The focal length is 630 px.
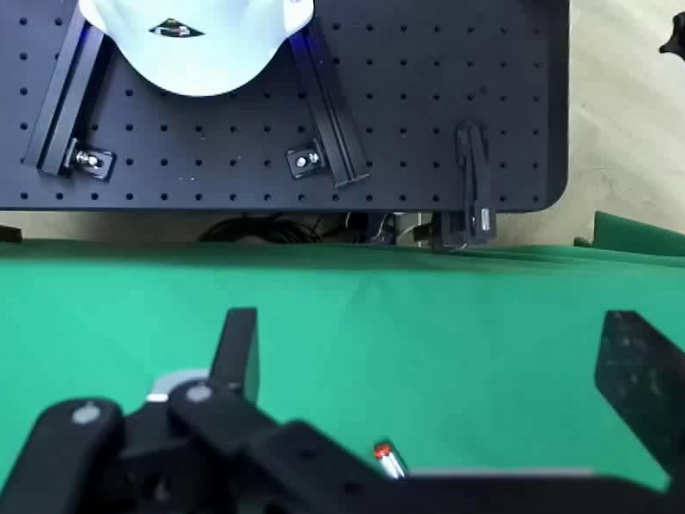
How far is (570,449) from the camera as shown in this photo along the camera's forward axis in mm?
630

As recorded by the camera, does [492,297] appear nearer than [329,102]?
No

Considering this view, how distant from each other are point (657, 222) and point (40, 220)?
4.145 feet

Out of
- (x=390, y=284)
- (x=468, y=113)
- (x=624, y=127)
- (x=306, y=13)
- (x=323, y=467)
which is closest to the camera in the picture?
(x=323, y=467)

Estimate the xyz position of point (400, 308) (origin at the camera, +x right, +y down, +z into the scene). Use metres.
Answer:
(0.055, 0.050, 0.614)

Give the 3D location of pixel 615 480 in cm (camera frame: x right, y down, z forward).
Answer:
(4.1, 3.4, 9.8)

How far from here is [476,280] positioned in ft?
2.04

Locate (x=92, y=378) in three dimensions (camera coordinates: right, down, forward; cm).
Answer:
(-23.7, 11.5, 59.1)

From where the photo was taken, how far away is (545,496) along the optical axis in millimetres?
93

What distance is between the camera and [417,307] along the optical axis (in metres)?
0.62

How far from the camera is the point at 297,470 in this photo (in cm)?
8.7

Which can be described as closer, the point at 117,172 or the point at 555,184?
the point at 117,172

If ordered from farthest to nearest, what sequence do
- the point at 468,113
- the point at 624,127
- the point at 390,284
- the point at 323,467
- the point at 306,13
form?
the point at 624,127
the point at 390,284
the point at 468,113
the point at 306,13
the point at 323,467

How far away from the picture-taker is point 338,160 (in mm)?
544

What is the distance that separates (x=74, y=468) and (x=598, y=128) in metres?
1.50

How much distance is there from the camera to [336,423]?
60.9 centimetres

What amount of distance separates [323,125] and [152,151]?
15.2 cm

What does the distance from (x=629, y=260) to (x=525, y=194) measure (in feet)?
0.66

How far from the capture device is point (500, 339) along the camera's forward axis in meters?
0.62

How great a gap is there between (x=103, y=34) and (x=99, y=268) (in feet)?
0.70

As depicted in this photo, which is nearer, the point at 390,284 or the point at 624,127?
the point at 390,284

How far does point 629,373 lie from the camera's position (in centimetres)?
14.8

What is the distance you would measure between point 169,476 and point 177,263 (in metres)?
0.51
